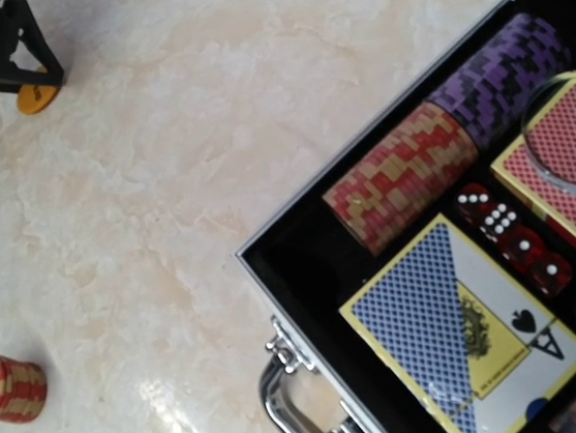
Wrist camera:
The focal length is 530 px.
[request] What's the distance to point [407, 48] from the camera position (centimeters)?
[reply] 30.6 cm
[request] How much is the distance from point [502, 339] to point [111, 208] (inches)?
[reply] 9.9 in
